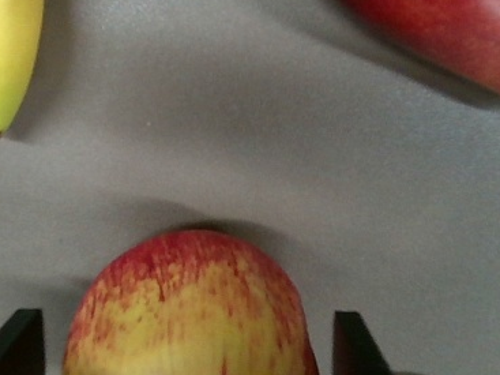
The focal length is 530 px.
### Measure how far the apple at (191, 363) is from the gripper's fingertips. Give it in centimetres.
Distance is 5.6 centimetres.

